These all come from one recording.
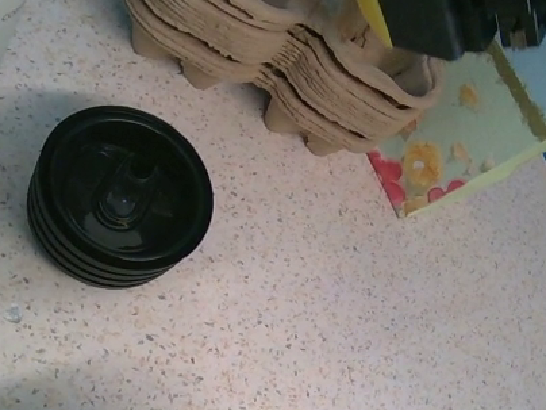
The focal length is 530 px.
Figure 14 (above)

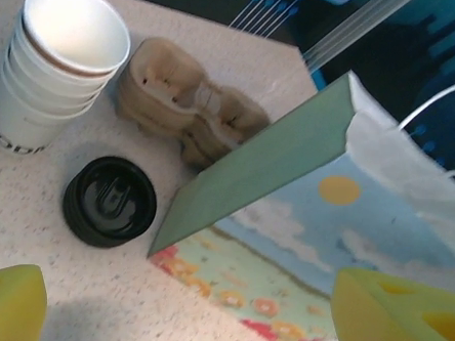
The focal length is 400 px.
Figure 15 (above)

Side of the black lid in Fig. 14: left.
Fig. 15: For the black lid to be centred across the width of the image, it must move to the right.
